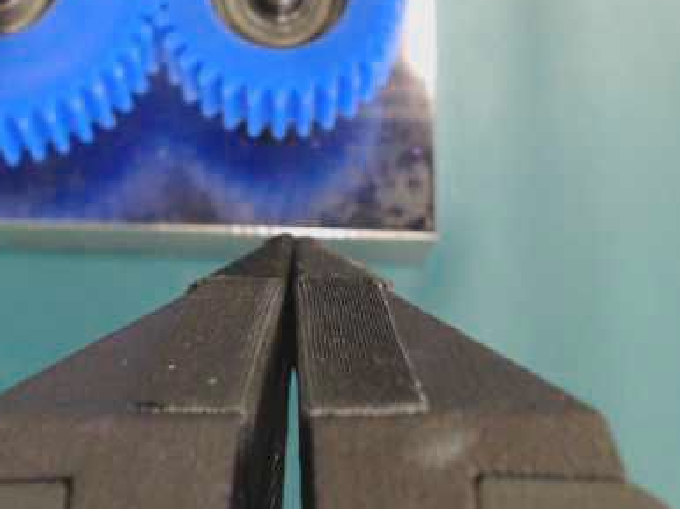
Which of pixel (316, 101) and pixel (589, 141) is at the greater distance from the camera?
Pixel (589, 141).

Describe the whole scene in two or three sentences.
Two blue toothed gears with metal centres sit side by side above a shiny, reflective metal plate at the top left. Dark gripper fingers with ridged patches reach up from the bottom of the view towards the plate's edge. The background is a plain, blurry teal-green surface.

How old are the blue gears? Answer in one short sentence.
I can't tell the gears' age from this photo.

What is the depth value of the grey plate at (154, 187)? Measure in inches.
About 11 in.

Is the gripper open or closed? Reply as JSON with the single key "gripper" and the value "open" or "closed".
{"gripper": "closed"}

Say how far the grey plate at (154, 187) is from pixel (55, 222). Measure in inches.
About 1 in.

